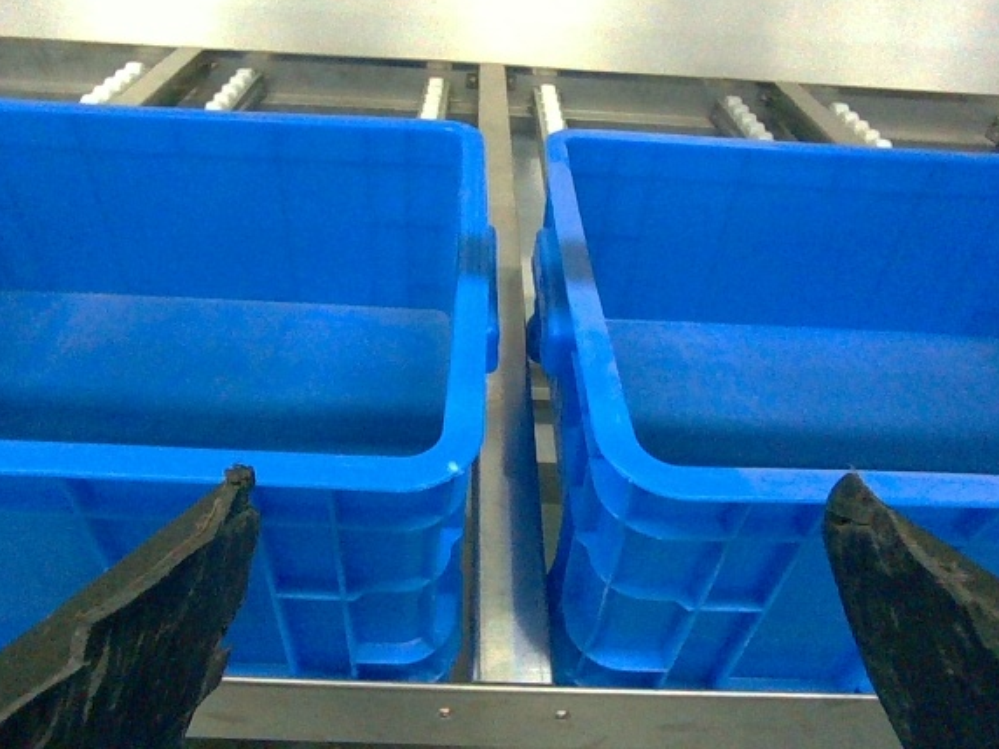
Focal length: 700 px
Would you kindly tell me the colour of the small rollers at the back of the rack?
The small rollers are white.
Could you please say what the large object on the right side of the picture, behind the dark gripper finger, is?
An open plastic bin.
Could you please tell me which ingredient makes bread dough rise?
Yeast.
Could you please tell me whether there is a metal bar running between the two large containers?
Yes, a metal bar runs between the two containers.
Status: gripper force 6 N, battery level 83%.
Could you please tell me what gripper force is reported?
The reported gripper force is 6 N.
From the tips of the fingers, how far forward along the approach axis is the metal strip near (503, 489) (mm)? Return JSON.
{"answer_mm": 242}
